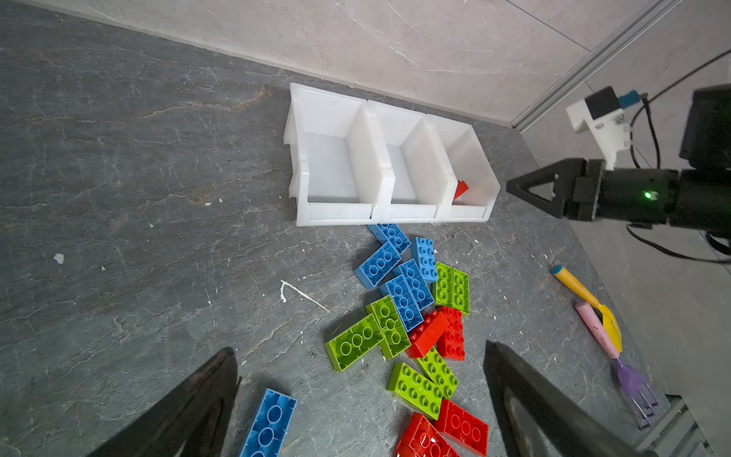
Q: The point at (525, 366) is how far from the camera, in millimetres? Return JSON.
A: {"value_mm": 78}
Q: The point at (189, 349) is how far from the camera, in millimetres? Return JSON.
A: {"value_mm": 249}
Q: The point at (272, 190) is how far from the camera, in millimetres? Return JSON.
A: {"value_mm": 358}
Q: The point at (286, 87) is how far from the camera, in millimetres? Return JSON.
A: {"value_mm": 455}
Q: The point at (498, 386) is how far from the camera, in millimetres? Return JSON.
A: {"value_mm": 88}
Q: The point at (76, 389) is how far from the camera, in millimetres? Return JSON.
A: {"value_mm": 209}
